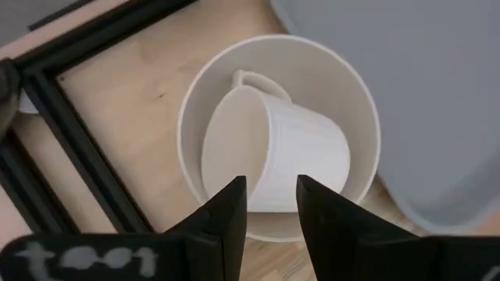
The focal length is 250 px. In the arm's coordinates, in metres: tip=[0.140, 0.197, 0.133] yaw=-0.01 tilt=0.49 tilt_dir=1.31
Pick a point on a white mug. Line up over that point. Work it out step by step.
White mug: pixel (278, 159)
Spot straight below the gripper: (259, 183)
Error right in the picture ≈ 0.011 m
Error up in the picture ≈ 0.015 m
Picture right, in the arm's axes = (cos(yaw), sin(yaw)) = (cos(-0.01), sin(-0.01)) = (1.000, -0.010)
Picture up, in the arm's axes = (-sin(yaw), cos(yaw)) = (0.010, 1.000)
Move = error right × picture right + error up × picture up = 0.011 × (1.000, -0.010) + 0.015 × (0.010, 1.000) = (0.011, 0.015) m
Target = tip + move = (0.140, 0.197) + (0.011, 0.015) = (0.151, 0.212) m
Length of the move = √(0.011² + 0.015²) = 0.019 m
Lined up already (within 0.02 m)? 0.019 < 0.02, so yes
